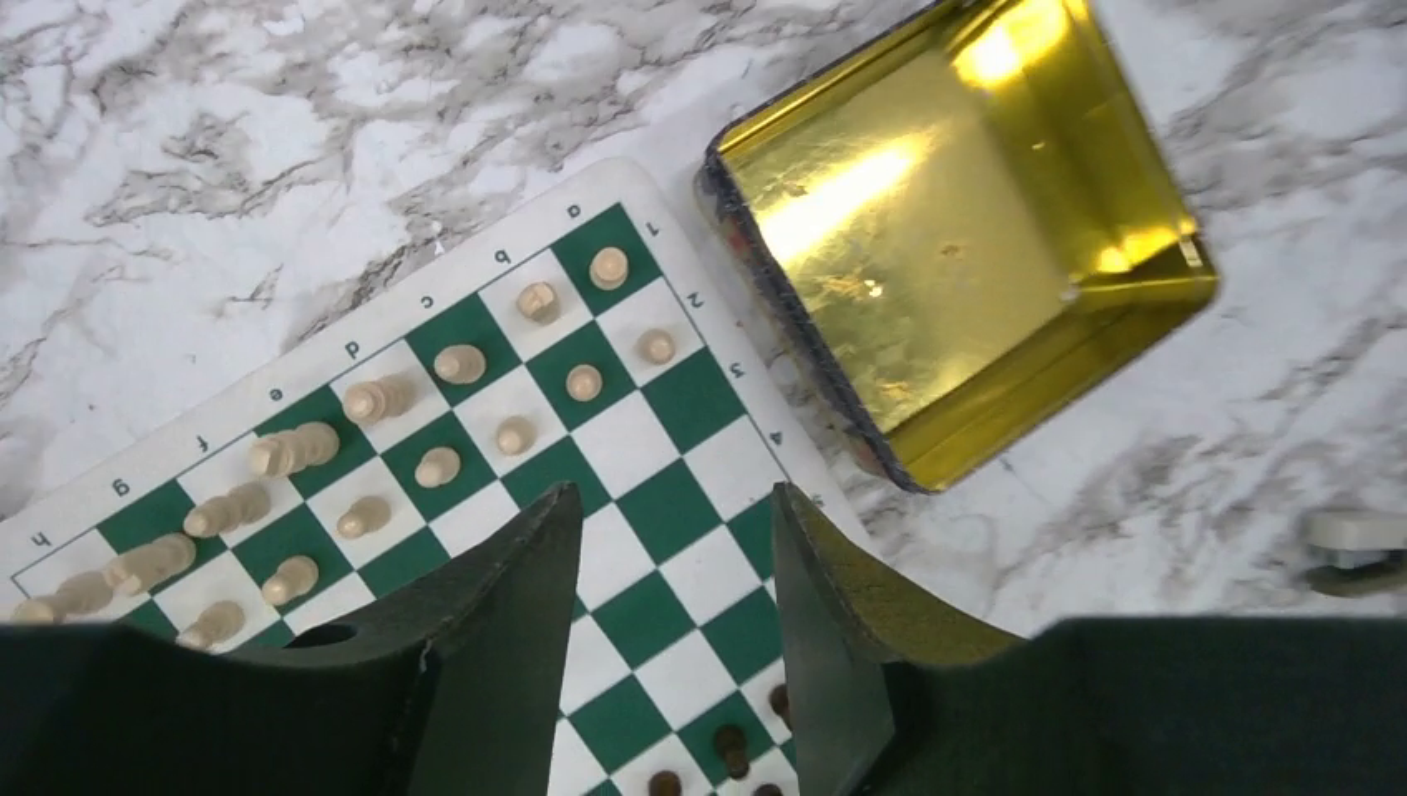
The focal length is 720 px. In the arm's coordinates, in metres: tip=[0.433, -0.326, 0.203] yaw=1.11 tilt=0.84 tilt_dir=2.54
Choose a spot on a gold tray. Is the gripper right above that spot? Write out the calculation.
Gold tray: pixel (949, 214)
Where the gripper would land: (627, 432)
Gap right in the image ≈ 0.152 m
Gap up in the image ≈ 0.103 m
Image right, in the arm's axes = (cos(yaw), sin(yaw)) = (cos(1.11), sin(1.11)) = (0.445, 0.896)
Image up, in the arm's axes = (-sin(yaw), cos(yaw)) = (-0.896, 0.445)
Move = gap right × image right + gap up × image up = 0.152 × (0.445, 0.896) + 0.103 × (-0.896, 0.445) = (-0.025, 0.182) m
New position = tip + move = (0.433, -0.326) + (-0.025, 0.182) = (0.408, -0.144) m
Length of the move = √((-0.025)² + 0.182²) = 0.184 m
Lined up (within 0.02 m)? 0.184 ≥ 0.02, so no
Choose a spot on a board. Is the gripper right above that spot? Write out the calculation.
Board: pixel (676, 448)
Where the gripper would land: (627, 432)
Gap right in the image ≈ 0.022 m
Gap up in the image ≈ -0.007 m
Image right, in the arm's axes = (cos(yaw), sin(yaw)) = (cos(1.11), sin(1.11)) = (0.445, 0.896)
Image up, in the arm's axes = (-sin(yaw), cos(yaw)) = (-0.896, 0.445)
Move = gap right × image right + gap up × image up = 0.022 × (0.445, 0.896) + (-0.007) × (-0.896, 0.445) = (0.016, 0.017) m
New position = tip + move = (0.433, -0.326) + (0.016, 0.017) = (0.449, -0.309) m
Length of the move = √(0.016² + 0.017²) = 0.023 m
Lined up (within 0.02 m)? 0.023 ≥ 0.02, so no
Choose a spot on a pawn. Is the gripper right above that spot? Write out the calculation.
Pawn: pixel (218, 626)
Where the gripper would land: (627, 432)
Gap right in the image ≈ -0.174 m
Gap up in the image ≈ -0.081 m
Image right, in the arm's axes = (cos(yaw), sin(yaw)) = (cos(1.11), sin(1.11)) = (0.445, 0.896)
Image up, in the arm's axes = (-sin(yaw), cos(yaw)) = (-0.896, 0.445)
Move = gap right × image right + gap up × image up = -0.174 × (0.445, 0.896) + (-0.081) × (-0.896, 0.445) = (-0.005, -0.192) m
New position = tip + move = (0.433, -0.326) + (-0.005, -0.192) = (0.428, -0.518) m
Length of the move = √((-0.005)² + (-0.192)²) = 0.192 m
Lined up (within 0.02 m)? 0.192 ≥ 0.02, so no
